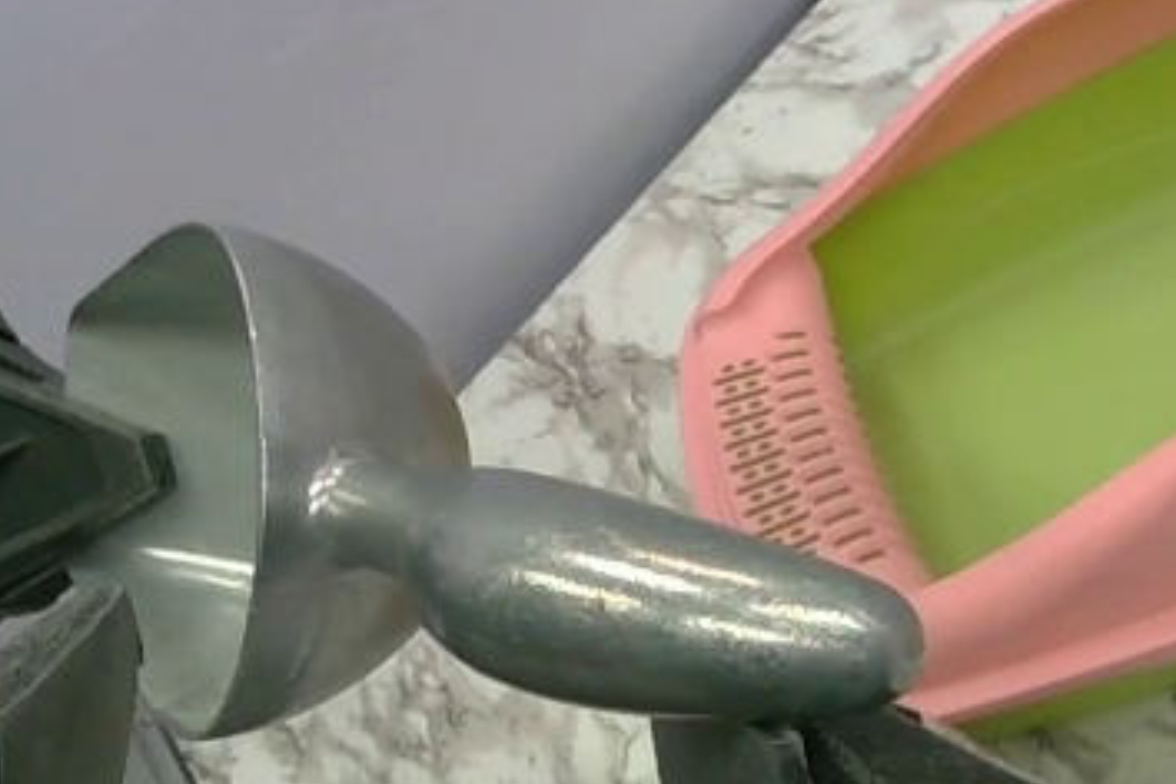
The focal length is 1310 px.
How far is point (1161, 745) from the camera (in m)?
0.490
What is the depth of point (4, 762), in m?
0.101
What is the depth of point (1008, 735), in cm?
51.8
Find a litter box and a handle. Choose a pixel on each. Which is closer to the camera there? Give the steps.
Litter box: pixel (779, 353), depth ≈ 59.9 cm
Handle: pixel (612, 606), depth ≈ 11.4 cm
Compare the depths: 11.4 < 59.9
Closer to the camera: handle
